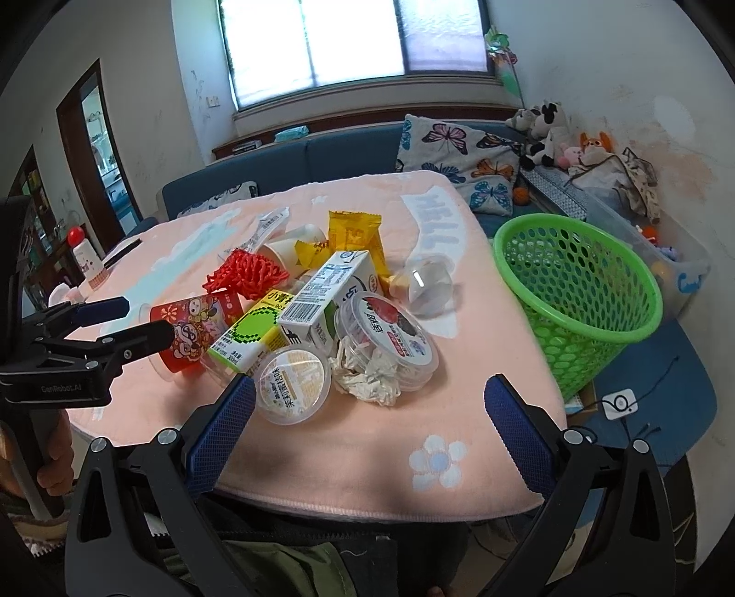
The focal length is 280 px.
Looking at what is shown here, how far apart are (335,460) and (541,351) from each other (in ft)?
0.69

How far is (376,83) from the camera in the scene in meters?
1.59

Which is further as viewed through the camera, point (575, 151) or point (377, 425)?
point (575, 151)

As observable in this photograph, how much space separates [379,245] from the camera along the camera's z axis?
0.32m

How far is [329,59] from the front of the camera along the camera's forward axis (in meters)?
1.54

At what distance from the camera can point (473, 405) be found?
205 millimetres

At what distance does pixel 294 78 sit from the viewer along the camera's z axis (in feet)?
5.35

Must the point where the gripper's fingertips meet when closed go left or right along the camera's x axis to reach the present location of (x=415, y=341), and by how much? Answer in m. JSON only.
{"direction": "right", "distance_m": 0.036}

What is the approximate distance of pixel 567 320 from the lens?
23.6cm

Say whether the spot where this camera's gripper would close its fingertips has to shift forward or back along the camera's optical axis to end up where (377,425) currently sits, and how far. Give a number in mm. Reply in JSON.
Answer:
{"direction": "forward", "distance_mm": 75}

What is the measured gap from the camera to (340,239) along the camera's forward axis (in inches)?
12.47

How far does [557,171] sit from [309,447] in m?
1.32

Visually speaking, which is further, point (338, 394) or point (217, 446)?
point (338, 394)

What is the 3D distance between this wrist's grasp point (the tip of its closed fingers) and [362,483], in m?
0.10

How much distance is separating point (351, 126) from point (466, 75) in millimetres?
1033

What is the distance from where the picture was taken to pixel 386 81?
158.0cm

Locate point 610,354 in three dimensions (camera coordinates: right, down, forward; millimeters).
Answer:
(296, 72, 250)

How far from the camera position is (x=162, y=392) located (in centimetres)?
24.4

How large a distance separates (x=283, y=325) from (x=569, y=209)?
1.09 m

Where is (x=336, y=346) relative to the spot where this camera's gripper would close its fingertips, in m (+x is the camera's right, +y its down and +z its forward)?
(-0.029, 0.005, 0.097)

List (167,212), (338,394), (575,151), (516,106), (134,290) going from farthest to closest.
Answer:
(167,212) > (516,106) > (575,151) > (134,290) > (338,394)

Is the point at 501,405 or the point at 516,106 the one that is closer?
the point at 501,405

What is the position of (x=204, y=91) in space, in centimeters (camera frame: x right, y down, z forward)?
(-113.1, -139.4, 129.8)

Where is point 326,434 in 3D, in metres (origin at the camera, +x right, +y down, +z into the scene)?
(-0.035, 0.109, 0.202)

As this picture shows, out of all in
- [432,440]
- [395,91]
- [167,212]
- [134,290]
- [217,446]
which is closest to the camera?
[217,446]

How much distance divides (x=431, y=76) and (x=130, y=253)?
81.73 inches

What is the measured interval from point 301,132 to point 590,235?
4.962 ft
